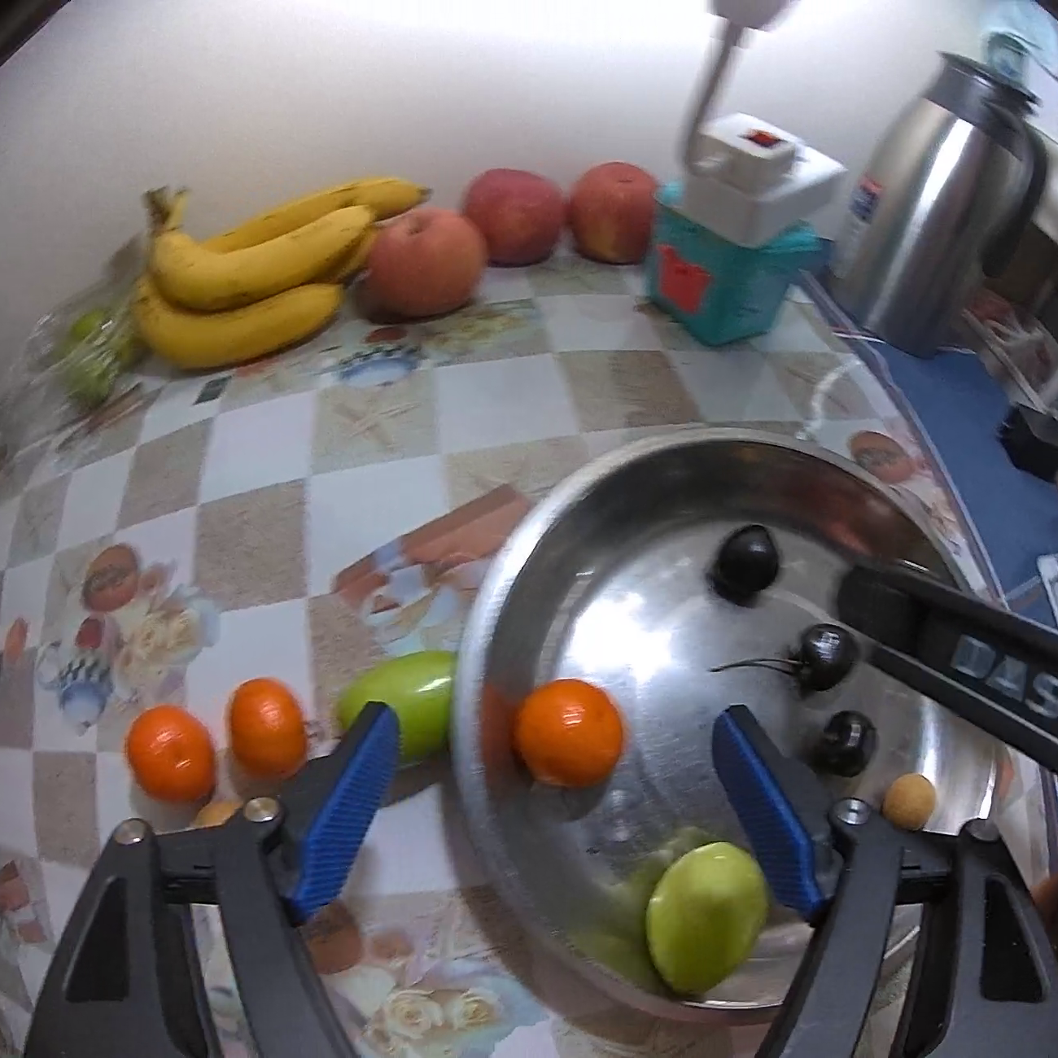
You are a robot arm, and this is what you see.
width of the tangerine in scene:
0.037 metres
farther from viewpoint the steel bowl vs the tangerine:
the steel bowl
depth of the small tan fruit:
0.150 metres
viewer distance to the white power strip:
0.165 metres
